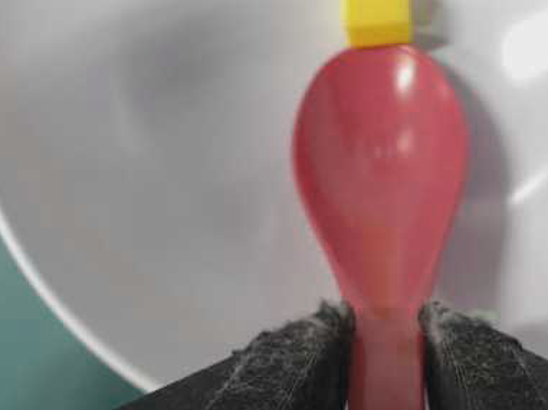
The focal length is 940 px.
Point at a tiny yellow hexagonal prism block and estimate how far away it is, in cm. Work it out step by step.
Location: (377, 9)
Edges: (342, 13), (412, 8)
Size in pixels = sqrt((412 - 342)^2 + (13 - 8)^2) = 70 px
Actual size ≈ 1.6 cm
Distance from the camera = focal length * actual size / size in pixels = 940 * 1.6 / 70 = 21.5 cm
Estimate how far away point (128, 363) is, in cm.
17.6
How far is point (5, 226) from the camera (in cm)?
17.6
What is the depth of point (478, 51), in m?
0.220
